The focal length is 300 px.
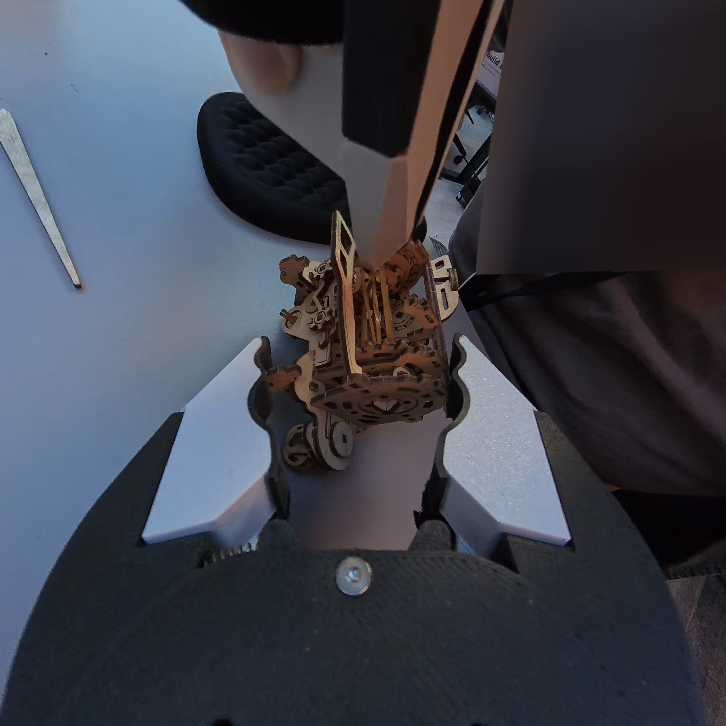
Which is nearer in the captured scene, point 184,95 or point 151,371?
point 151,371

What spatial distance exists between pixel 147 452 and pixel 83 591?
0.100 ft

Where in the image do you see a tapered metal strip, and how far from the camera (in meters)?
[35, 196], 0.140 meters

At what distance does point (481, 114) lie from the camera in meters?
3.058

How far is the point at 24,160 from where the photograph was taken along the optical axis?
0.145 m

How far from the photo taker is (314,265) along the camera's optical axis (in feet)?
0.490

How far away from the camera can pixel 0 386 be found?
108mm

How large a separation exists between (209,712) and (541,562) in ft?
0.180

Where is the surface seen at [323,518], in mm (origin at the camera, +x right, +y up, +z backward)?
(-18, -72, -141)

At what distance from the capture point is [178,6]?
263 mm

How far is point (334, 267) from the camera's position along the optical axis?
0.390 feet

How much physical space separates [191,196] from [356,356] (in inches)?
6.13

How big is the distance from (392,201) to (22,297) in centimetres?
15.1

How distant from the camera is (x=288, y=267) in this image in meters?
0.143

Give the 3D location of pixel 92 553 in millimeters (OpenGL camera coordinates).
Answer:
(-51, -36, -57)

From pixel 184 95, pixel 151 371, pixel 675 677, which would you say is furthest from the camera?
pixel 184 95

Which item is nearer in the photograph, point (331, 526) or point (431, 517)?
point (331, 526)

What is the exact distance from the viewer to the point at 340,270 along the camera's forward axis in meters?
0.117
